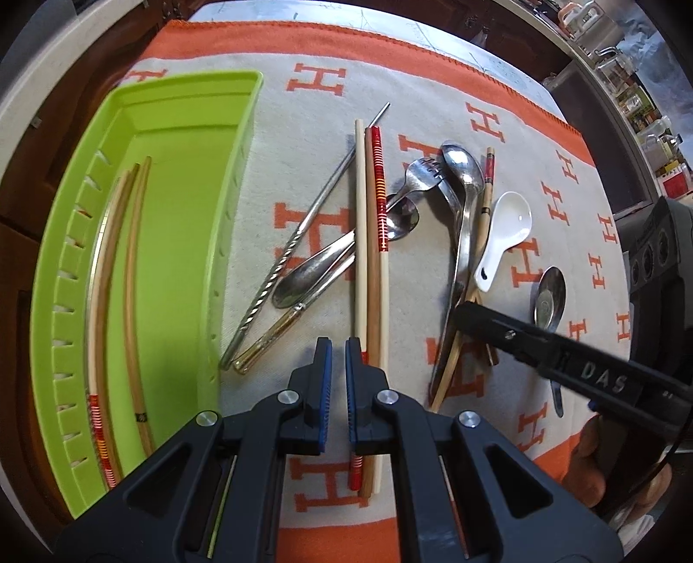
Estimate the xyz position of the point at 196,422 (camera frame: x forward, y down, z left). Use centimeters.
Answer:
(6.1, 4.4, 4.2)

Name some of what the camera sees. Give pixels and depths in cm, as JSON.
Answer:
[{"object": "long steel spoon", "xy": [464, 173], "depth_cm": 17.2}, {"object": "beige cloth", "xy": [329, 82], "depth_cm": 18.0}, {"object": "fork", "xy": [422, 169], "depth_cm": 15.8}, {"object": "green tray", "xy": [182, 225], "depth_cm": 13.5}, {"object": "twisted metal chopstick", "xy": [276, 269], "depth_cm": 13.8}]

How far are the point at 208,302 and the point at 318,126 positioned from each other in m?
0.141

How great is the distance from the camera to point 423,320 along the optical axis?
5.97 inches

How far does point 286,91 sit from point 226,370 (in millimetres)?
199

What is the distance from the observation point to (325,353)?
0.105 meters

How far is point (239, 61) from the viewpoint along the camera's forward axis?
6.70 inches

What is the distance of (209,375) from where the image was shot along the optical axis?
10.0 centimetres

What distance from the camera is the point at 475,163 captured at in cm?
18.1

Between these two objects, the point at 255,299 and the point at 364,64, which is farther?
the point at 364,64

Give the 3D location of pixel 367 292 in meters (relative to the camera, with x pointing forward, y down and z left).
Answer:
(0.140, 0.010, -0.014)

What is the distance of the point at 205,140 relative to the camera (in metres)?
0.147

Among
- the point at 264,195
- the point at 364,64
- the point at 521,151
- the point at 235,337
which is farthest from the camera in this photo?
the point at 521,151

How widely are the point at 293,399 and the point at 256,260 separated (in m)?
0.085

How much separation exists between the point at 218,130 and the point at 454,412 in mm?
244

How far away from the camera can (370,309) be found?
0.452 feet

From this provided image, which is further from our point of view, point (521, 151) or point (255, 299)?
point (521, 151)

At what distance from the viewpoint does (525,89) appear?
0.285 m
